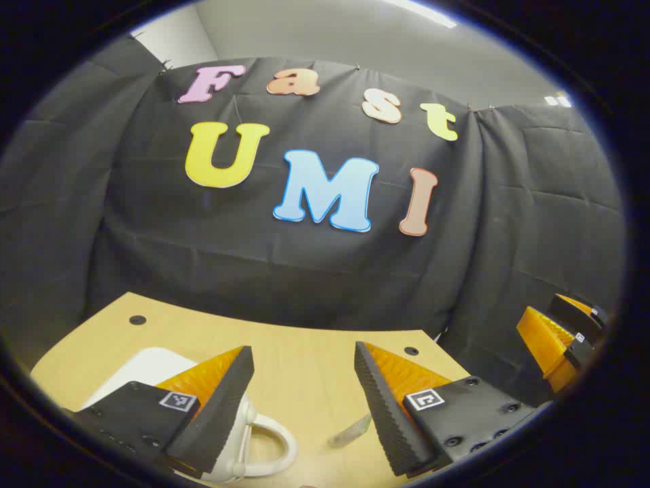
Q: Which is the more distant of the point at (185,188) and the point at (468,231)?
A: point at (468,231)
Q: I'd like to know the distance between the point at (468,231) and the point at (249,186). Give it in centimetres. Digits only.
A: 79.7
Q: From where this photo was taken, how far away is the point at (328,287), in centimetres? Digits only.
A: 64.5
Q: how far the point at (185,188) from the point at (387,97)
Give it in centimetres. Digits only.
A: 81.7
